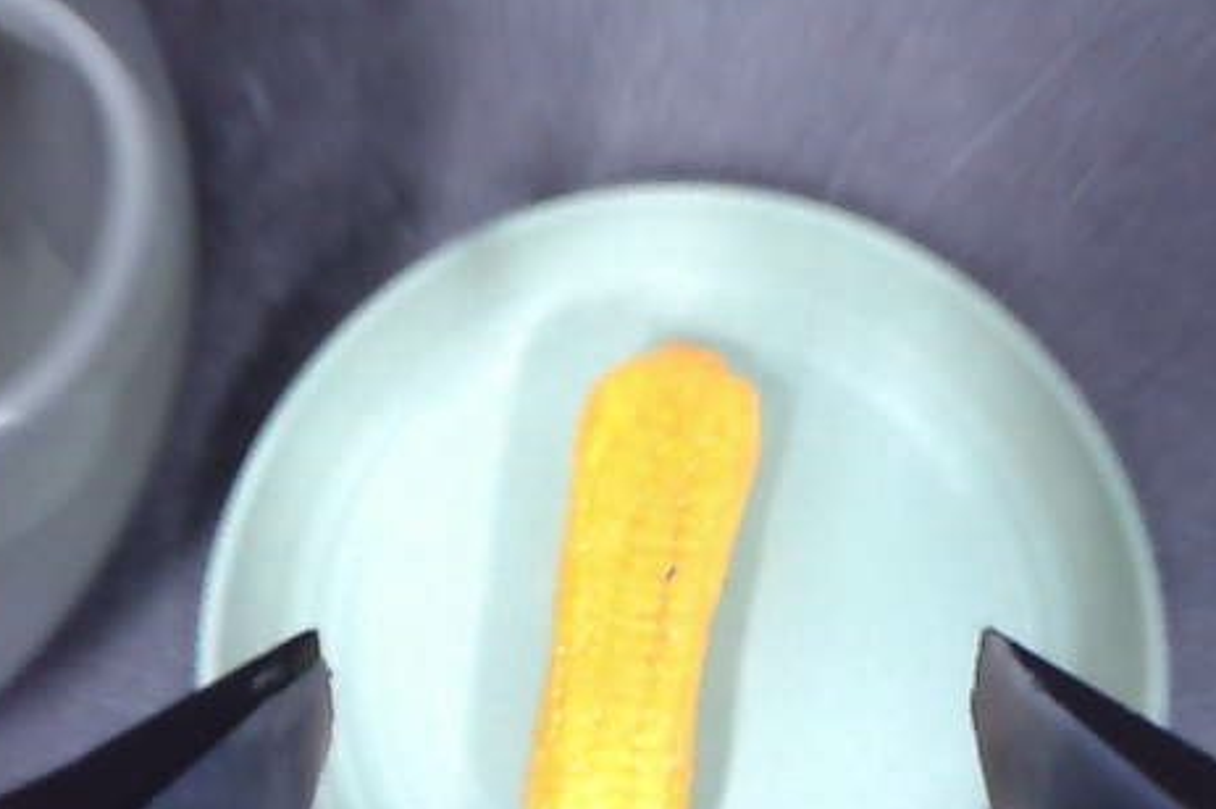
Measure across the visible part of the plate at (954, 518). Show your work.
Actual size: about 20.5 cm
Edge pixels: (200, 625), (1164, 625)
Size in the image = 1164 - 200 = 964 px
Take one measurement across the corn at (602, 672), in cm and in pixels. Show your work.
Actual size: about 3.2 cm
Edge pixels: (548, 662), (700, 692)
Size in the image = sqrt((700 - 548)^2 + (692 - 662)^2) = 155 px
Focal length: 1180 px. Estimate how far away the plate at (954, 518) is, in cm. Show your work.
Depth = focal length * actual size / size in the image = 1180 * 20.5 / 964 = 25.1 cm
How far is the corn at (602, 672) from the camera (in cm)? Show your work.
Depth = focal length * actual size / size in the image = 1180 * 3.2 / 155 = 24.4 cm
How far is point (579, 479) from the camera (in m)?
0.249
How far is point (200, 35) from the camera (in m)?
0.302
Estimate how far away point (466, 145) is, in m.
0.298
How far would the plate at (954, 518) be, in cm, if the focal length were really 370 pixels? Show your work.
Depth = focal length * actual size / size in the image = 370 * 20.5 / 964 = 7.9 cm
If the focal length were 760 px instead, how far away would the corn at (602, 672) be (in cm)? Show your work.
Depth = focal length * actual size / size in the image = 760 * 3.2 / 155 = 15.7 cm
